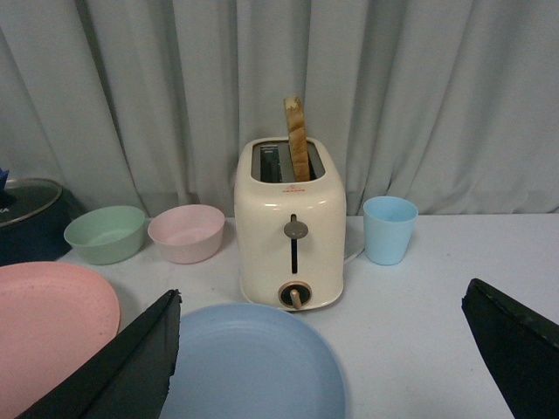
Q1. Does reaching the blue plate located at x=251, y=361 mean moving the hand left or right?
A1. Left.

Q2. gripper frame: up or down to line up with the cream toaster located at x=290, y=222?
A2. Down.

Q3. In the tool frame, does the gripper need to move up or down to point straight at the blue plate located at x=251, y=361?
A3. Down.

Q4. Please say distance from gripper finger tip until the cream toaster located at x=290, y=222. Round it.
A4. Roughly 0.25 m.

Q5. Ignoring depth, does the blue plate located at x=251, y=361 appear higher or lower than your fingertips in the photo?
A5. Lower.

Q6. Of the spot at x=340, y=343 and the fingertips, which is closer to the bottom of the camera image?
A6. The spot at x=340, y=343.

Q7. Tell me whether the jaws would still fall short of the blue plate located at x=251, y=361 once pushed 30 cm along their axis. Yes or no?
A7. No.

